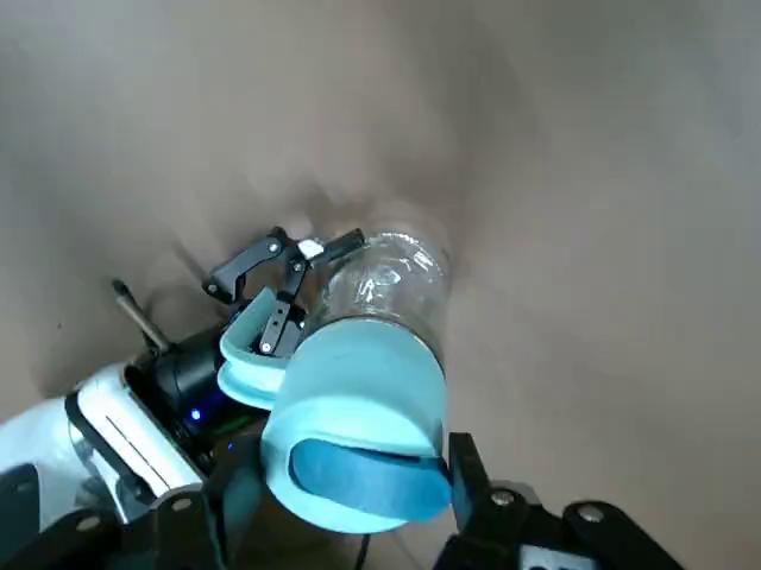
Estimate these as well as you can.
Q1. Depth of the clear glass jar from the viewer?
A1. 23.4 cm.

